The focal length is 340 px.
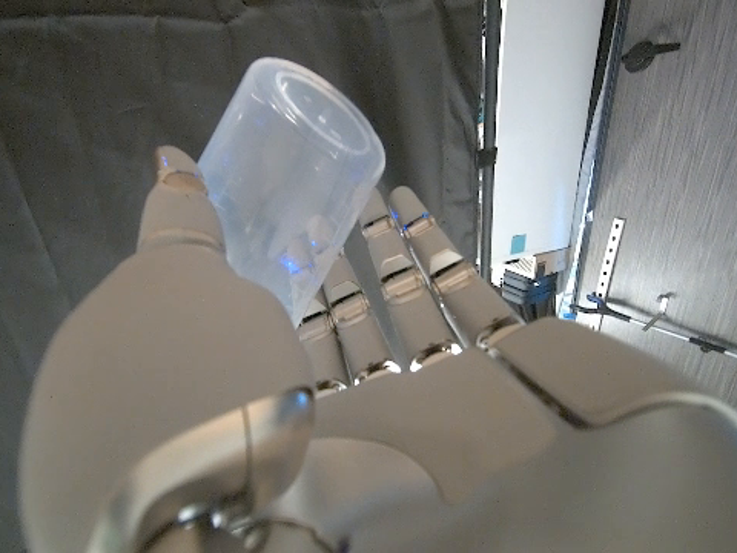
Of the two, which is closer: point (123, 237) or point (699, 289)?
point (123, 237)

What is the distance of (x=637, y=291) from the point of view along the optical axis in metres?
1.414

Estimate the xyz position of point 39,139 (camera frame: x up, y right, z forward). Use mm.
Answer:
(160, -417, 393)

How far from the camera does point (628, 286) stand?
1.446 metres

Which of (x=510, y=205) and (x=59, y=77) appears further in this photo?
(x=510, y=205)

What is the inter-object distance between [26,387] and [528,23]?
1672 mm

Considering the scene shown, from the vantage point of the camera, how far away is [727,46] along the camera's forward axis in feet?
3.690

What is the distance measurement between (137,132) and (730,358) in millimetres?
1665

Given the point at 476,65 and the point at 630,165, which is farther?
the point at 630,165

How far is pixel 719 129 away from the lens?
1160 millimetres

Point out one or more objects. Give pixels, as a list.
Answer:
- measuring cup [292,157]

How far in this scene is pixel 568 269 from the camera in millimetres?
1676

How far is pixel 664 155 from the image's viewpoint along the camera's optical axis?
1.292m

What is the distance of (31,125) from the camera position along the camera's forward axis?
386 mm

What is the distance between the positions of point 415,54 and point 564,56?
1171 millimetres

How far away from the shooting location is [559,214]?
5.250 ft

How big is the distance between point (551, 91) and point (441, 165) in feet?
3.675

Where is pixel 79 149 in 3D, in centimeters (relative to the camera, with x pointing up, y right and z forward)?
(15.2, -37.8, 41.0)
